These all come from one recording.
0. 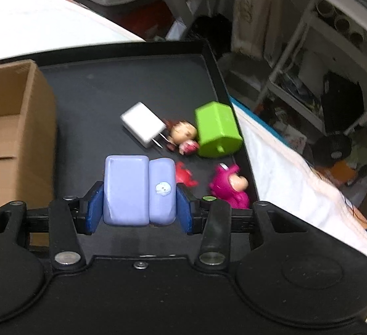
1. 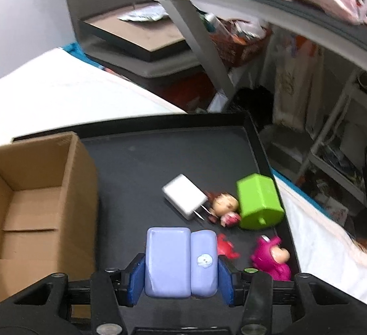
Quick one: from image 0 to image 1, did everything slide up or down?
Down

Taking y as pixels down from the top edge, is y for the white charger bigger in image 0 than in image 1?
No

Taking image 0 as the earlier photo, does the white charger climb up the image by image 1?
No

